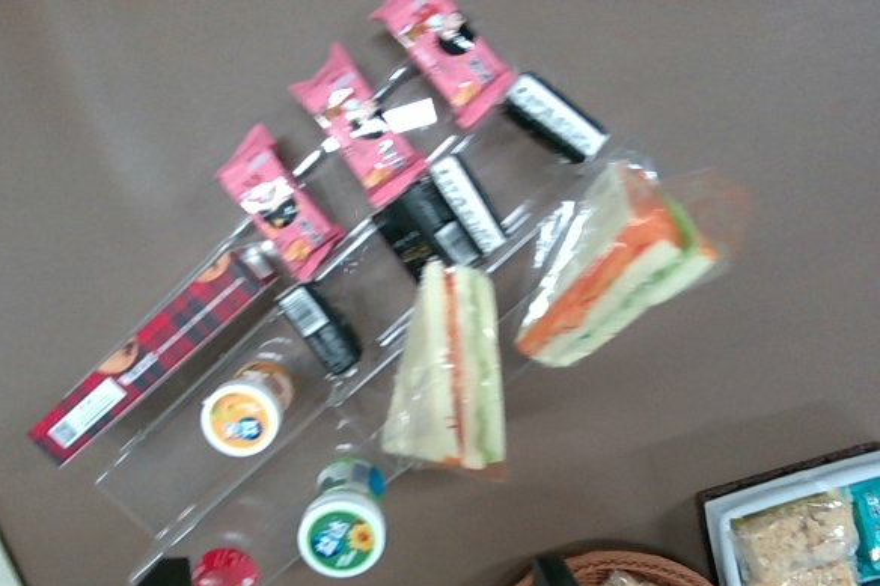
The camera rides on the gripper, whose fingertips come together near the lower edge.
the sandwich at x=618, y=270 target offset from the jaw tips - Right 13.3cm, up 8.3cm, forward 19.6cm.
